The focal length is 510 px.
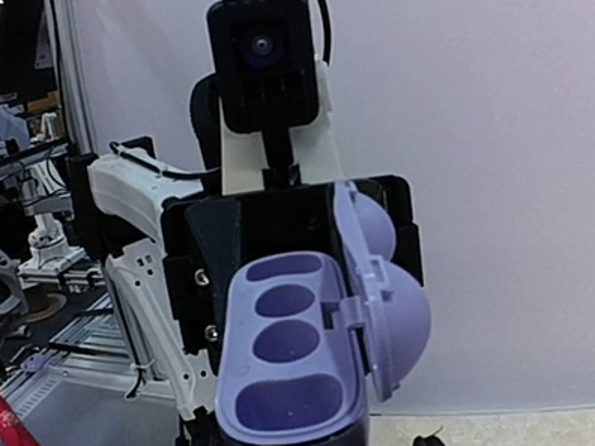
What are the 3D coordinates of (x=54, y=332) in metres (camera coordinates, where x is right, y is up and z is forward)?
(-0.525, -0.241, 1.012)

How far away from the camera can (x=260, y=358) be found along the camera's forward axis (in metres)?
0.096

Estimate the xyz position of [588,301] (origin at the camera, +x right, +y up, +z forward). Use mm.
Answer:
(374, -105, 586)

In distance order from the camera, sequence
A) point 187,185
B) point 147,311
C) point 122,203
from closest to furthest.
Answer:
point 187,185
point 122,203
point 147,311

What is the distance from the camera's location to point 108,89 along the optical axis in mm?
666

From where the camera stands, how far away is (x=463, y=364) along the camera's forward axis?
0.664m

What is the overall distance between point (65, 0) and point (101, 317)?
0.679 metres

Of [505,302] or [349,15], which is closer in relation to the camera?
[349,15]

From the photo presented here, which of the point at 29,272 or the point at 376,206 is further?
the point at 29,272

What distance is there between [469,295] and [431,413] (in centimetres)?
17.7

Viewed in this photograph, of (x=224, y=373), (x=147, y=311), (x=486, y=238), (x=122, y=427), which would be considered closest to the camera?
(x=224, y=373)

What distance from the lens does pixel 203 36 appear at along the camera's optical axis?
1.982 ft

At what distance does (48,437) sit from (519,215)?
740mm

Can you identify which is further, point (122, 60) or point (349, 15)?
point (122, 60)

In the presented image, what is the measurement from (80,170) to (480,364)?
556 millimetres

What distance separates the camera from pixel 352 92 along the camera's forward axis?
0.580 metres

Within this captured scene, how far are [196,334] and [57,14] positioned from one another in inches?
24.33

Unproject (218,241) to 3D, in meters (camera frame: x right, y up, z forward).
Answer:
(-0.025, -0.006, 0.162)

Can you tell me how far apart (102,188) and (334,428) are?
0.437 metres

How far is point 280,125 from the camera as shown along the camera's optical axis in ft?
0.603

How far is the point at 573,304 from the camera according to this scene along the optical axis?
593mm

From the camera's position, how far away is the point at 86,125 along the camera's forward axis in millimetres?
685

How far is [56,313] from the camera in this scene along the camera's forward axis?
1.108 meters
